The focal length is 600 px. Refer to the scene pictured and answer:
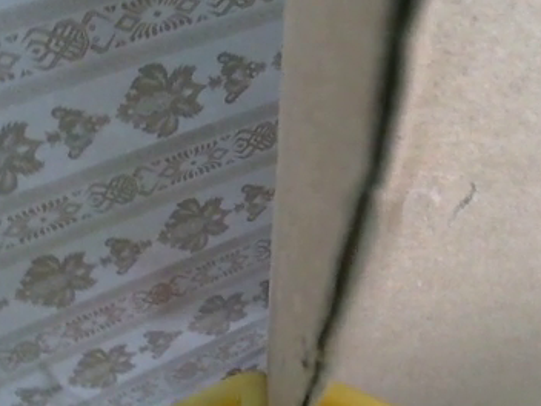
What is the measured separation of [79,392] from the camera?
643 millimetres

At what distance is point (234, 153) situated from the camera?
21.39 inches

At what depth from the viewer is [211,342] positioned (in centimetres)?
69.2

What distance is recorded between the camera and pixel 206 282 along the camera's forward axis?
631 mm

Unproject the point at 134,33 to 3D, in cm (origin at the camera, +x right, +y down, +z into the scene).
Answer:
(-10.0, -12.5, 43.5)

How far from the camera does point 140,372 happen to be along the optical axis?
66.9 centimetres

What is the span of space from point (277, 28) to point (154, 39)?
103 millimetres

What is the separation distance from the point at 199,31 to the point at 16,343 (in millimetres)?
338

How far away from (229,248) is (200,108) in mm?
172

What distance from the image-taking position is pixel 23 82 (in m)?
0.420

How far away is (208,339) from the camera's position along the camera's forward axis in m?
0.687

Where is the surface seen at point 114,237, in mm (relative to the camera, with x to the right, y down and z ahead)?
(-140, 31, 541)

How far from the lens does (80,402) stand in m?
0.653

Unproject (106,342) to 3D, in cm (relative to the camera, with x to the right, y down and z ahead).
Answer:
(-16.7, 14.1, 61.6)

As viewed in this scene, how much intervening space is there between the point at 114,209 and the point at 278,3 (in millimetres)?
223

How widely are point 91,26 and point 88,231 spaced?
0.185 metres

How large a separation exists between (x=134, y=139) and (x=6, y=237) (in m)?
0.132

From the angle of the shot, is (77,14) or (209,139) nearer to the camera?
(77,14)

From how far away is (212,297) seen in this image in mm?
648
